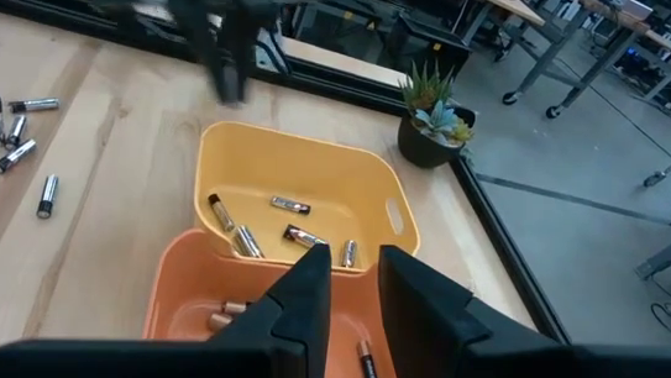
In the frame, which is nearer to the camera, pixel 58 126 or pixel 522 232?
pixel 58 126

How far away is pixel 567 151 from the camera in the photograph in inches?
127.50

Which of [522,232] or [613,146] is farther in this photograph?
[613,146]

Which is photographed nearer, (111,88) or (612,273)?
(111,88)

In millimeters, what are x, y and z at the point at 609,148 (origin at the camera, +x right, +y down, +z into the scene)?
(2457, -361, 3681)

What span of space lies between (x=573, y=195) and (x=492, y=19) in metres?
1.985

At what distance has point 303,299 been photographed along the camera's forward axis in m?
0.071

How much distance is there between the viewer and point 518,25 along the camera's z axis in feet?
13.107

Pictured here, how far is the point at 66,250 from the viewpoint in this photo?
0.305 metres

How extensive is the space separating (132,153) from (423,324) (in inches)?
15.91

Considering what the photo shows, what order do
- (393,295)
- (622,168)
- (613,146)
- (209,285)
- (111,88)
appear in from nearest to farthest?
(393,295)
(209,285)
(111,88)
(622,168)
(613,146)

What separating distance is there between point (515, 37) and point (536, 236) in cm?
234.5

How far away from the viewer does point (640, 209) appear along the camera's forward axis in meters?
2.982

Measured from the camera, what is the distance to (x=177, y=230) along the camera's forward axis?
36.0cm

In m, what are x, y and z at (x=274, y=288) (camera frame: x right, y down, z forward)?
(-0.012, 0.019, 0.076)

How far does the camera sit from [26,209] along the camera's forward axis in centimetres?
31.5

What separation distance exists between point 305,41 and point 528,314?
2.036m

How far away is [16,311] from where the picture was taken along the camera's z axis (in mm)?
262

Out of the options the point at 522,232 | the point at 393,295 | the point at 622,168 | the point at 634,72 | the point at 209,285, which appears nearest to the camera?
the point at 393,295

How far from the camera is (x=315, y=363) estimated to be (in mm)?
69

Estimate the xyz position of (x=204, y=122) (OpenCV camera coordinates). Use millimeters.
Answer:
(-161, -81, 483)

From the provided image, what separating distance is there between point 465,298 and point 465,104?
325.0cm

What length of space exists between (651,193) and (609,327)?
1.998 metres
